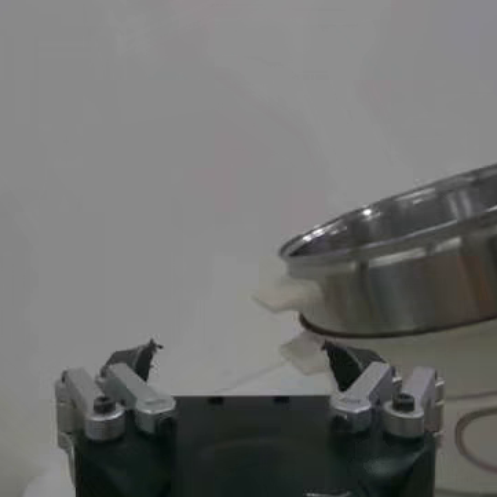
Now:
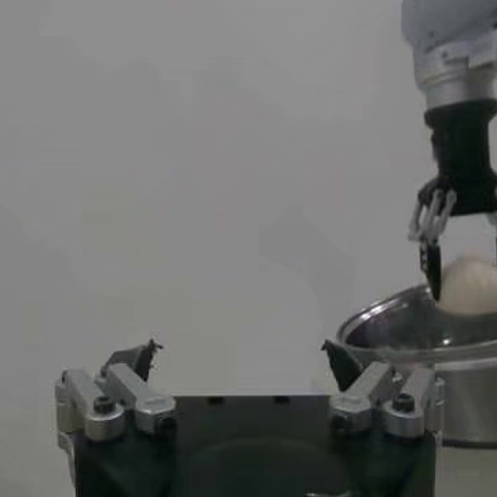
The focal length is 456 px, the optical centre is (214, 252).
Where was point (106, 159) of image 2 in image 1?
[34, 89]
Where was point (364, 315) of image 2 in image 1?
[305, 237]
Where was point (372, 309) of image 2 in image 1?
[313, 231]
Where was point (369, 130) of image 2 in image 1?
[307, 62]
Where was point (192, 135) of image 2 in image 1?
[125, 64]
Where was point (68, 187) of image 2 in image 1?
out of view
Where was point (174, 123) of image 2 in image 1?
[106, 51]
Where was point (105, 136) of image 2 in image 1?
[31, 65]
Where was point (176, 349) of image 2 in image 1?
[118, 288]
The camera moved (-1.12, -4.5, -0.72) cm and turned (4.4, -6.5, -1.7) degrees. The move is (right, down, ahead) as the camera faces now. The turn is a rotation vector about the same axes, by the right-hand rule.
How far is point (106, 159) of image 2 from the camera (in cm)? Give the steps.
Match in image 1: (34, 89)
Lens distortion: small
Corrected for the turn = (34, 89) rotated by (-4.4, 6.5, 1.7) degrees = (99, 128)
Parallax in y = 128 - 159 = -31 px
Pixels from centre = 128 - 252 = -124 px
Depth = (focal length * move down - pixels from centre * move ahead) / parallax = (456 * (-4.5) - (-124) * (-0.72)) / (-31) = (-2052 - 89.28) / (-31) = -2141.28 / (-31) = 69.1 cm
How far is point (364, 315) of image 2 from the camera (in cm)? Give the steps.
Match in image 1: (305, 237)
Lens distortion: small
Corrected for the turn = (305, 237) rotated by (-4.4, 6.5, 1.7) degrees = (360, 276)
Parallax in y = 276 - 315 = -39 px
Pixels from centre = 276 - 252 = 24 px
Depth = (focal length * move down - pixels from centre * move ahead) / parallax = (456 * (-4.5) - 24 * (-0.72)) / (-39) = (-2052 - (-17.28)) / (-39) = -2034.72 / (-39) = 52.2 cm
